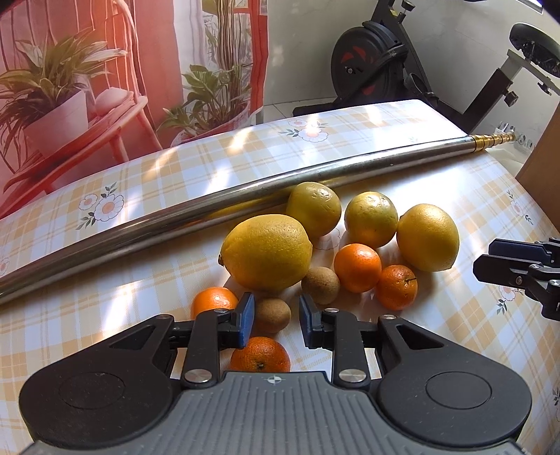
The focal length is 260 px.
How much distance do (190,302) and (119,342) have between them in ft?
0.402

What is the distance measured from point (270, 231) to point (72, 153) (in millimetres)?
485

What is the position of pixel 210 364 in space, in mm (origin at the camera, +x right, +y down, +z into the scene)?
(-18, 36, 66)

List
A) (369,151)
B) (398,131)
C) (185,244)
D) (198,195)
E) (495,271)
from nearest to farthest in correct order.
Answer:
(495,271) < (185,244) < (198,195) < (369,151) < (398,131)

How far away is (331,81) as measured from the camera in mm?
1305

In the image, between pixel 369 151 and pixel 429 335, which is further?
pixel 369 151

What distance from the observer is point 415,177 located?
287 mm

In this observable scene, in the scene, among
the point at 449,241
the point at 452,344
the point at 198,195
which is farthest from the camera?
the point at 198,195

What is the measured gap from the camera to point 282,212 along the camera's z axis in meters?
0.241

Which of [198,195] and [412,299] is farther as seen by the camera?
[198,195]

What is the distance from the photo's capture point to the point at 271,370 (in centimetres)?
14.2

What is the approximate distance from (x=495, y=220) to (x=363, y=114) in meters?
0.264

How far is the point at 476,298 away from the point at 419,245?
9.8 centimetres

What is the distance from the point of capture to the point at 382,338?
0.087 m

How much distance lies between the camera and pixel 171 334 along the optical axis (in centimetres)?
8.9

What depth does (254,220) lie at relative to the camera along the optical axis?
7.06 inches

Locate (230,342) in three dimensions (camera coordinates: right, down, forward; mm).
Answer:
(-18, 43, 99)

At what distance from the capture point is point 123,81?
415 millimetres

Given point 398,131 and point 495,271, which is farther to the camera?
point 398,131

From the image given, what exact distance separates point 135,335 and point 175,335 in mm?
16

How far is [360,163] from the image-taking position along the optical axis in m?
0.255

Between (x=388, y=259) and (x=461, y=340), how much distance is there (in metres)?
0.104

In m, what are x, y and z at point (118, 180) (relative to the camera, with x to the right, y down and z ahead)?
(-0.194, -0.071, 0.277)
